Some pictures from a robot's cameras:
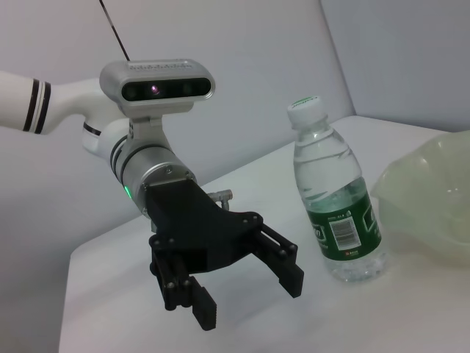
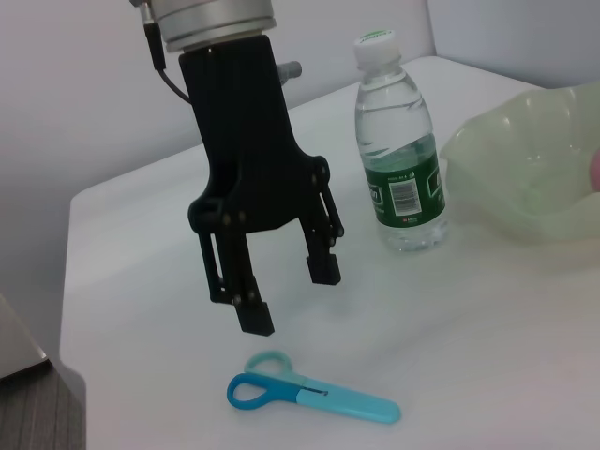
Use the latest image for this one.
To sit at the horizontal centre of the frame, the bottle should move left.
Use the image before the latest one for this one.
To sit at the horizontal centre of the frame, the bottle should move left.
